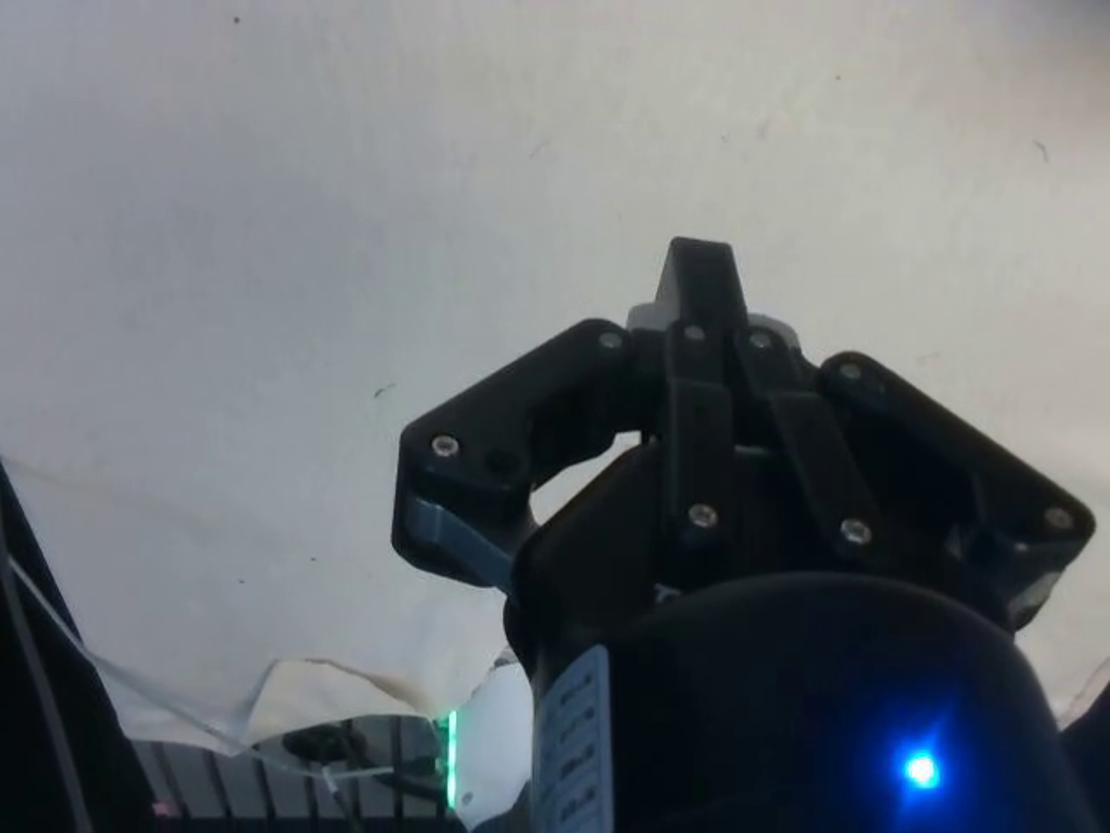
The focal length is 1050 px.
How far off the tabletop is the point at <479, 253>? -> 0.000 m
